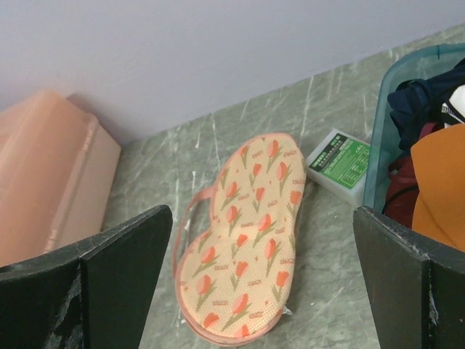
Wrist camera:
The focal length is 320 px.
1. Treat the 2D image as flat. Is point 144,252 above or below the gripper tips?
below
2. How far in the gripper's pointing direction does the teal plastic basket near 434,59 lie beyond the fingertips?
approximately 13.7 inches
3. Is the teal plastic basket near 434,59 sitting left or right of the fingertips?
right
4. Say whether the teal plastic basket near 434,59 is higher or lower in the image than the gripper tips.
higher
